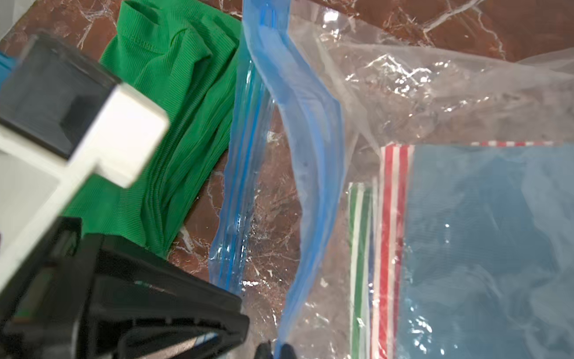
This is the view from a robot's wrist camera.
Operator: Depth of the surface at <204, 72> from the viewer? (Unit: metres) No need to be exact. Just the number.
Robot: 0.27
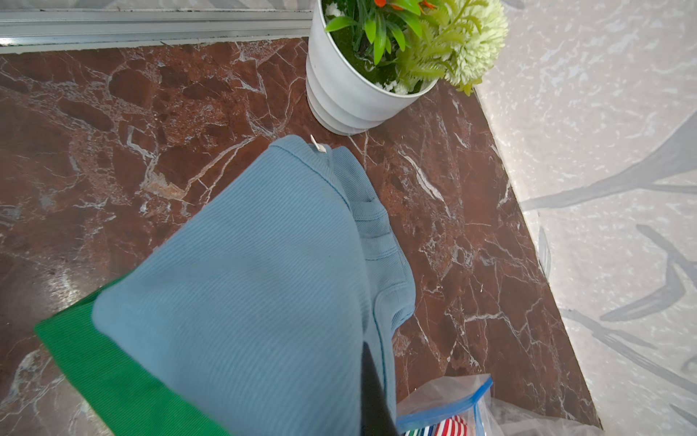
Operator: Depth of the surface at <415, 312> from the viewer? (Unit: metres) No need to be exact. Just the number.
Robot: 0.32
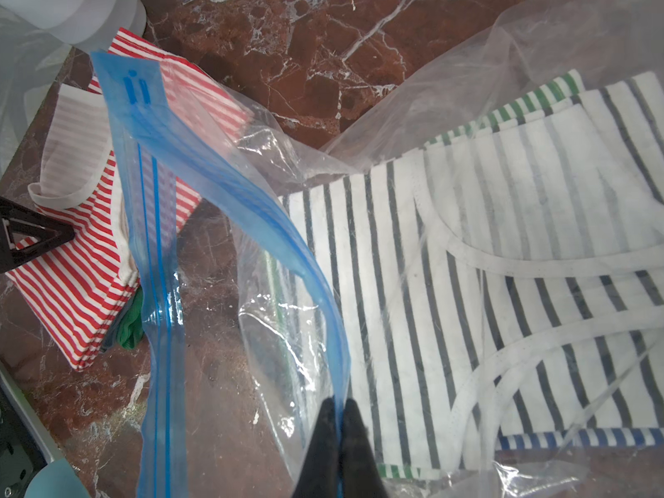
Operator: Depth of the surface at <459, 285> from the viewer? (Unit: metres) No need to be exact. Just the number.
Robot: 0.20
